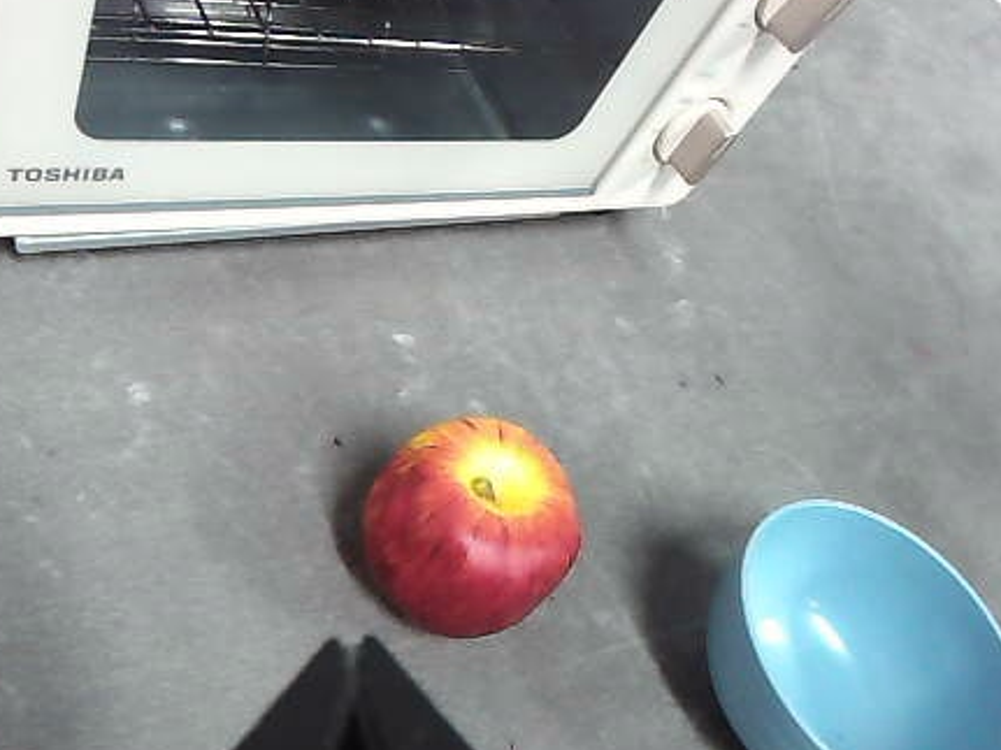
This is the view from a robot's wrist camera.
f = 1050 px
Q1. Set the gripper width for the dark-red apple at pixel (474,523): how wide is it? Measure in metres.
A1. 0.077 metres

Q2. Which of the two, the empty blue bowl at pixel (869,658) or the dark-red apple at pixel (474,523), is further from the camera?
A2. the empty blue bowl

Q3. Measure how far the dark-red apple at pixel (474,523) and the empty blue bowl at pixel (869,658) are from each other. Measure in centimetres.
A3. 20.0 centimetres

